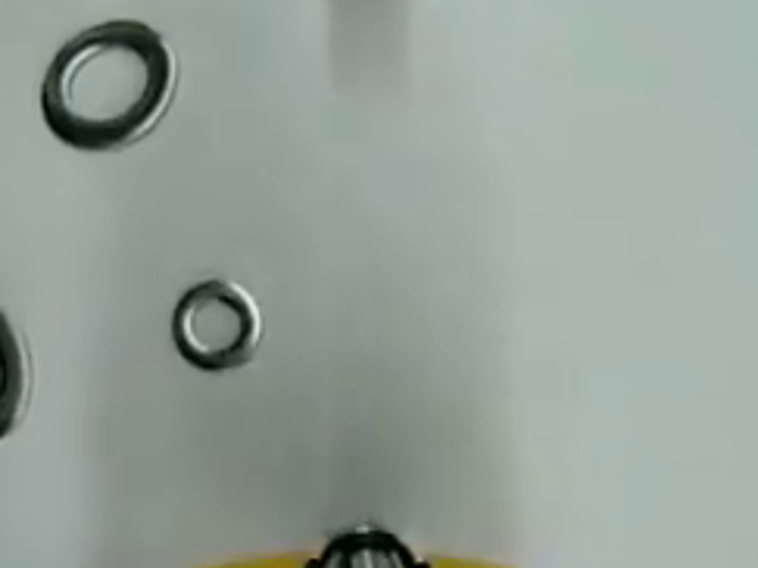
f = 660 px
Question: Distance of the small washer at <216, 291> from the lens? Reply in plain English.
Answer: The distance between the lens and the small washer at <216, 291> is 14.2cm.

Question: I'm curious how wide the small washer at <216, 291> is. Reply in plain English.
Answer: Side to side, the width of the small washer at <216, 291> is about 1.9cm.

